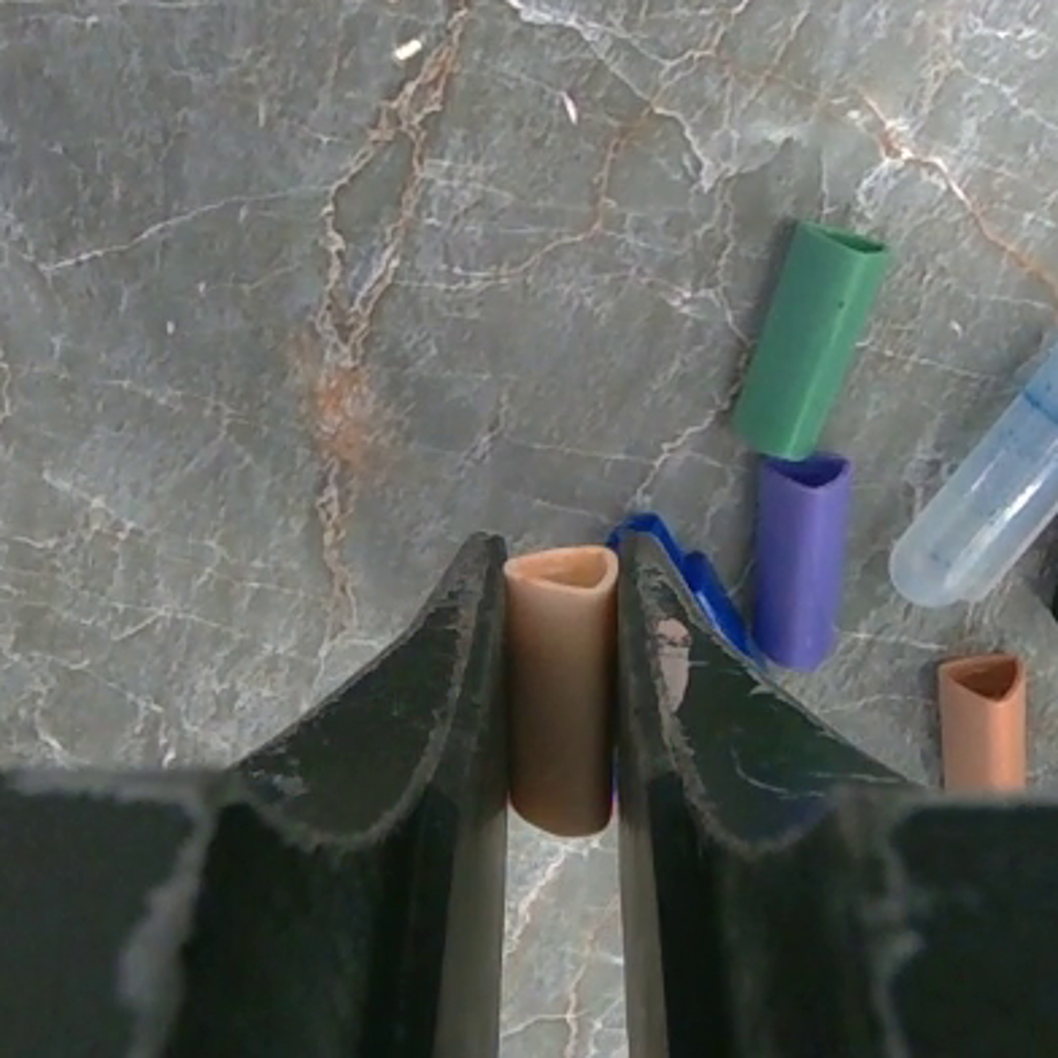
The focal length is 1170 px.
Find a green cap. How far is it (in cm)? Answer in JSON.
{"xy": [835, 263], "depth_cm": 14.8}
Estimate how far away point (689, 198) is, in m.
0.154
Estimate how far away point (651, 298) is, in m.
0.160
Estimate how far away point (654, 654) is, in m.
0.101
